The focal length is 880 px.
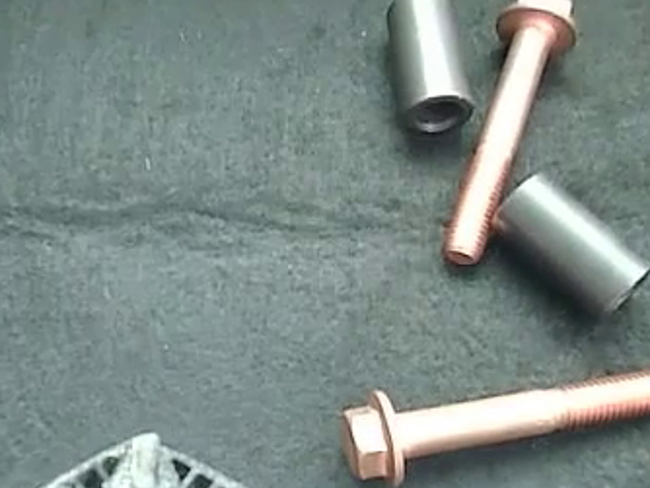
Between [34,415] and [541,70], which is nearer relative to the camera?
[34,415]

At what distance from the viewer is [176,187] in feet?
0.731

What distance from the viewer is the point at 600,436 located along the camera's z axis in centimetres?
20.0

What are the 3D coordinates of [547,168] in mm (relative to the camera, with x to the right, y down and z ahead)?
(54, -18, 227)

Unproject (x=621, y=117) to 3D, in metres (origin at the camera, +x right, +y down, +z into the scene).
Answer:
(0.073, -0.031, 0.233)

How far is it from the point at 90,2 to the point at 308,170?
0.264 feet

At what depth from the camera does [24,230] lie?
0.217 meters

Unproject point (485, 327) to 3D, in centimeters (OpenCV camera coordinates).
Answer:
(3.7, 2.0, 20.9)

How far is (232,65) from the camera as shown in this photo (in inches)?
9.37

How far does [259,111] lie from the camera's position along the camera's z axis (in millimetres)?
232

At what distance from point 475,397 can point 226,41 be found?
0.375 ft

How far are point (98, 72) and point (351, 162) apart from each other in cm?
7.3

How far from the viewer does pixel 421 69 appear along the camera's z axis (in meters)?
0.221

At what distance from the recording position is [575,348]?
8.18 inches

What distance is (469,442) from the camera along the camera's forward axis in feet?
0.618

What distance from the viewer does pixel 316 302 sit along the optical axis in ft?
0.692

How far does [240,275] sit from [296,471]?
0.049 meters

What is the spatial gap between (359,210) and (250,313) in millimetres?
38

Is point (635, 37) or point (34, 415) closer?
point (34, 415)

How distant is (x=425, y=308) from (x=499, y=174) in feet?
0.122

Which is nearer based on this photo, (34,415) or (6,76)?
(34,415)
